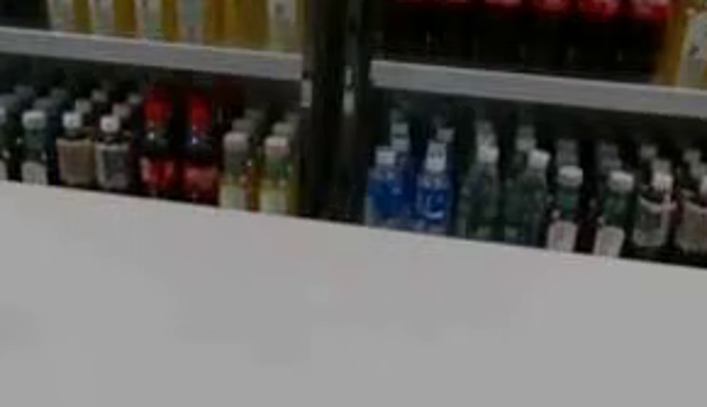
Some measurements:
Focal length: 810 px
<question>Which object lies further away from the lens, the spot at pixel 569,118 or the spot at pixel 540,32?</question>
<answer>the spot at pixel 569,118</answer>
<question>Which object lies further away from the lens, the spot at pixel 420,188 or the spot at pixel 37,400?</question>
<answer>the spot at pixel 420,188</answer>
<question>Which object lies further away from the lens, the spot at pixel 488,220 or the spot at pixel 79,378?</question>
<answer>the spot at pixel 488,220</answer>
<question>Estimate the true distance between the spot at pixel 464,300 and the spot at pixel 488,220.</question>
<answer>approximately 84 centimetres</answer>
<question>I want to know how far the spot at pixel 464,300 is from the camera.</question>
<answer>approximately 52 centimetres</answer>
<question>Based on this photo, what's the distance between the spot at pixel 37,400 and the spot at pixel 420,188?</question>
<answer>approximately 98 centimetres</answer>
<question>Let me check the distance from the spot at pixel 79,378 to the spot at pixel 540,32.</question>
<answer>approximately 100 centimetres</answer>
